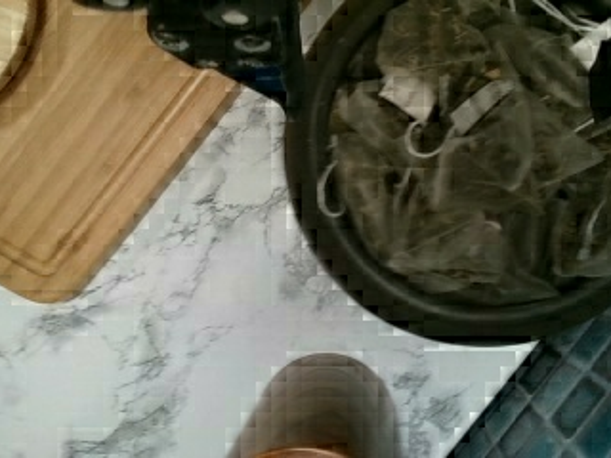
Let me know whether the round black bowl at x=493, y=310 is farther from the camera than 10 centimetres. (yes/no) Yes
What is the depth value of the spot at x=338, y=168? Spell it out. Twenty-two centimetres
Say the depth of the spot at x=147, y=218. Spell it out. Thirty-eight centimetres
How far into the scene is the spot at x=20, y=291, counting from the camera? Spell it out. Thirty-seven centimetres
What's the depth of the spot at x=501, y=376 in this frame? Spell it out. Thirty-six centimetres
What's the camera's distance to the spot at x=115, y=270? Spell it out. Thirty-eight centimetres
The round black bowl at x=493, y=310 and the spot at x=115, y=270: distance? Spell it out. Twenty-five centimetres
